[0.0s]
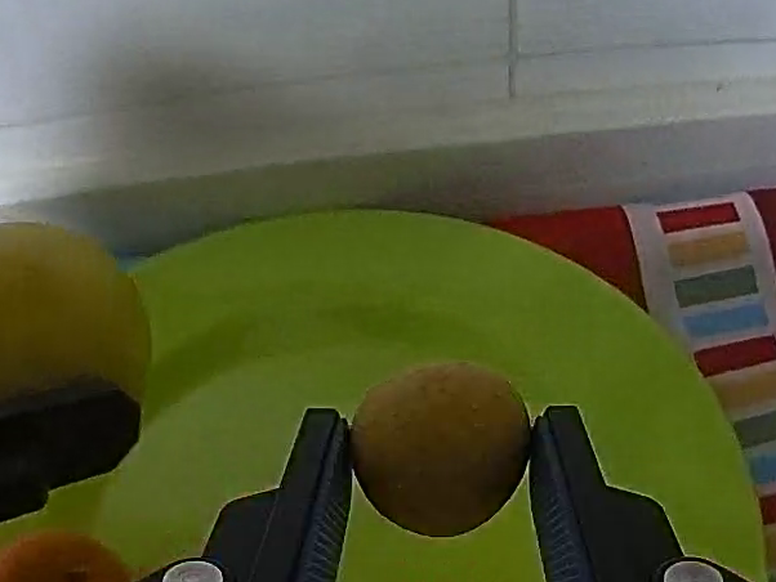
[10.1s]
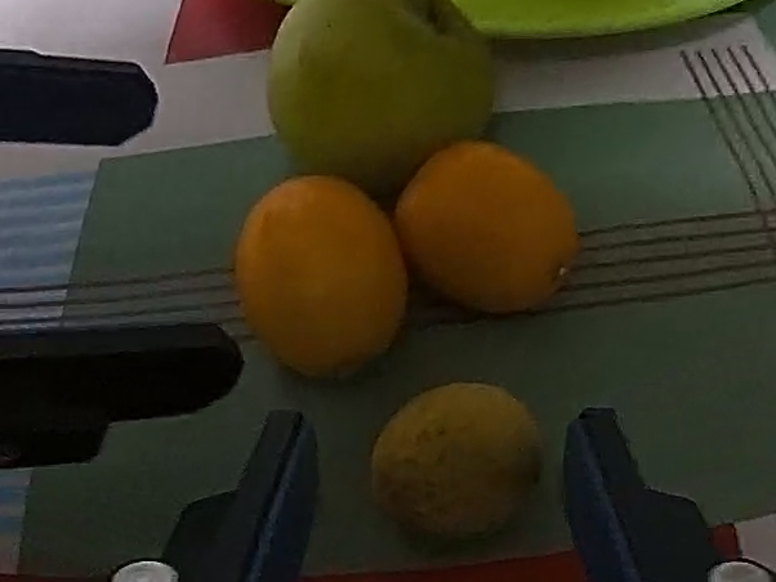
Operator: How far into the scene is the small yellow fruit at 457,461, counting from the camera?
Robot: 11.9 centimetres
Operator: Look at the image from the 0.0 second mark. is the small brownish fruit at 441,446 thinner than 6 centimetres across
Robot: Yes
